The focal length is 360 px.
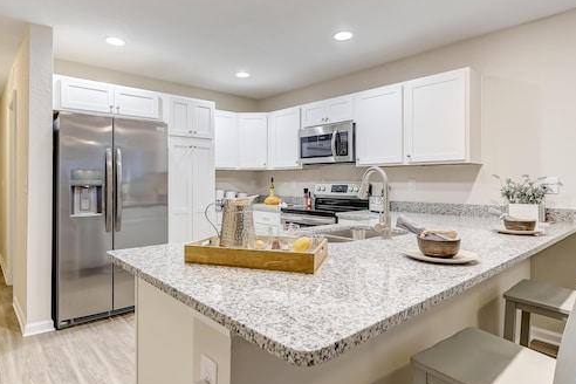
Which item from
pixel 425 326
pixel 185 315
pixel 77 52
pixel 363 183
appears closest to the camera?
pixel 185 315

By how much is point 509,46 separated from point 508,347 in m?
2.69

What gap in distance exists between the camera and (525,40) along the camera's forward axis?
2.94 m

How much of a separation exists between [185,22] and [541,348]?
3.74 meters

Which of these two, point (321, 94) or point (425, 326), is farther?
point (321, 94)

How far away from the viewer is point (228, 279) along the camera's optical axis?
1.05 meters

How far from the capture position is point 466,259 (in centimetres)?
134

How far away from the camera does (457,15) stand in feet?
9.07

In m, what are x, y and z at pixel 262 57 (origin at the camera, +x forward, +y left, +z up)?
(3.68, 0.27, 1.40)

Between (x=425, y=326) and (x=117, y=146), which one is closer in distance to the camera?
(x=425, y=326)

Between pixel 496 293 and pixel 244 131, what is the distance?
3.69 metres

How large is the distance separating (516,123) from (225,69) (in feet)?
9.67

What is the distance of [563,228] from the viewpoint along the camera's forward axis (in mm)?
2441

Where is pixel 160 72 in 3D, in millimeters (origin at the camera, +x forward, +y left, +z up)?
(4116, 1504, 1421)

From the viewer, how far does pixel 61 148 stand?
2.88m

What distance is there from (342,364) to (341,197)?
3162 mm

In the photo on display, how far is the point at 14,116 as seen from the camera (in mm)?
3584

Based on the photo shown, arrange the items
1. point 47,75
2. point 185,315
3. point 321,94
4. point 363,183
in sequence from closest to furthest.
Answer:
point 185,315, point 363,183, point 47,75, point 321,94

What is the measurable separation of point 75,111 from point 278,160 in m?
2.42

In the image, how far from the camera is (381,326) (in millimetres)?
763

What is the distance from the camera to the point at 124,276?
3.26 meters

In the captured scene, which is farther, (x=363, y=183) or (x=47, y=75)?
(x=47, y=75)

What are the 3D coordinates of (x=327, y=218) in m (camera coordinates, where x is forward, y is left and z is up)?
(3.73, -0.40, -0.27)
